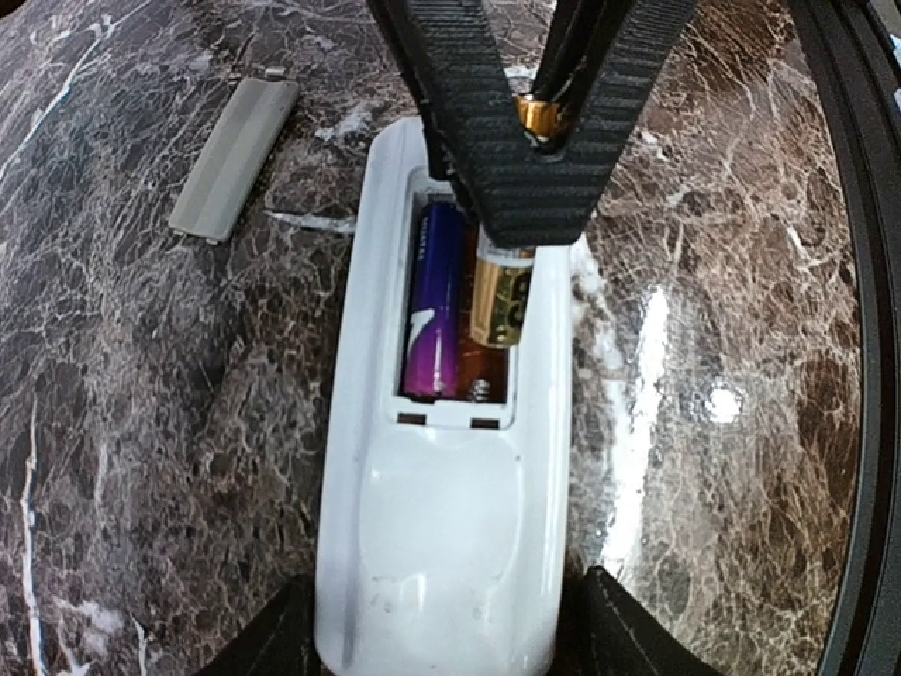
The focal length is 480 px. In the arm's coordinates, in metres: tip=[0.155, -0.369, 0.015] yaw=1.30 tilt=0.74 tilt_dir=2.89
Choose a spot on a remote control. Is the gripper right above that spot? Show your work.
Remote control: pixel (445, 535)
Going straight down, the gripper lands at: (450, 595)
Gap right in the image ≈ -0.001 m
Gap up in the image ≈ 0.014 m
Image right, in the arm's axes = (cos(yaw), sin(yaw)) = (cos(1.30), sin(1.30)) = (0.267, 0.964)
Image up, in the arm's axes = (-sin(yaw), cos(yaw)) = (-0.964, 0.267)
Move = gap right × image right + gap up × image up = -0.001 × (0.267, 0.964) + 0.014 × (-0.964, 0.267) = (-0.014, 0.003) m
Goal = tip + move = (0.155, -0.369) + (-0.014, 0.003) = (0.141, -0.366) m
Distance to move = √((-0.014)² + 0.003²) = 0.014 m
Lined up (within 0.02 m)? 0.014 < 0.02, so yes
